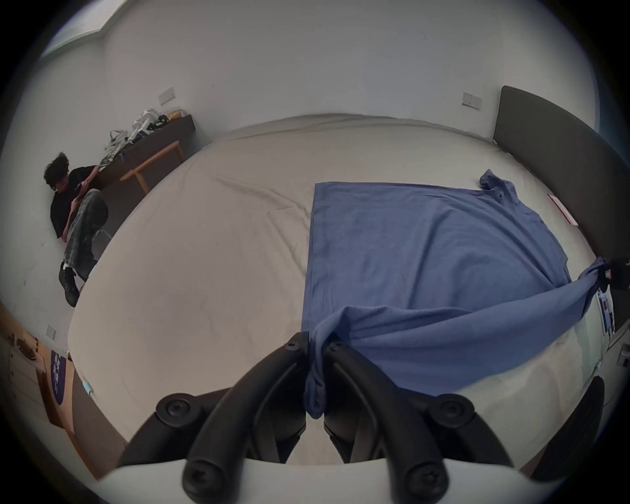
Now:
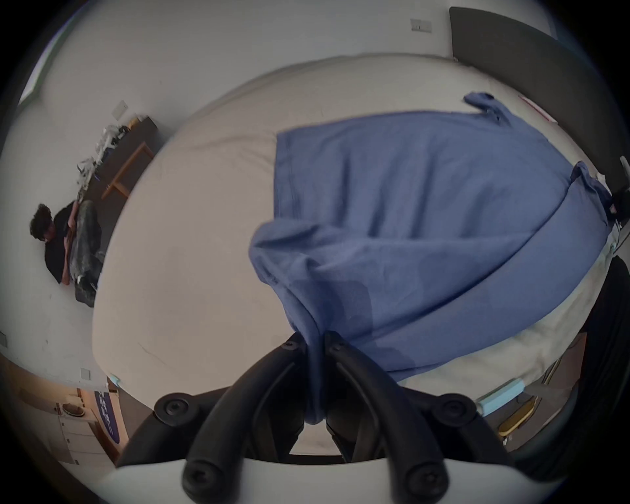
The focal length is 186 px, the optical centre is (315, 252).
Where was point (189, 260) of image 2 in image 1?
[188, 336]
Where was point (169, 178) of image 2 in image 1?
[186, 207]
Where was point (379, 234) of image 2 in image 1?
hidden
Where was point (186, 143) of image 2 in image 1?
[215, 169]
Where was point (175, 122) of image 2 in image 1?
[215, 132]
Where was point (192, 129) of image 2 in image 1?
[226, 152]
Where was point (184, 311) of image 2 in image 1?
[176, 384]
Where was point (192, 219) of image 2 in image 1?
[198, 285]
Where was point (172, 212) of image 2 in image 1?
[179, 259]
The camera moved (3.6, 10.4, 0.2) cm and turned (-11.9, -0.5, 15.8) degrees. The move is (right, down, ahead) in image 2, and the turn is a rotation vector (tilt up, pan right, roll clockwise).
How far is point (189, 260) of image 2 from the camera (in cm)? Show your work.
In image 1: (188, 336)
Lens distortion: too large to triangulate
Estimated depth ≈ 22.6 cm
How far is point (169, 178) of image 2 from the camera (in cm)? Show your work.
In image 1: (186, 207)
Lens distortion: too large to triangulate
Estimated depth ≈ 39.8 cm
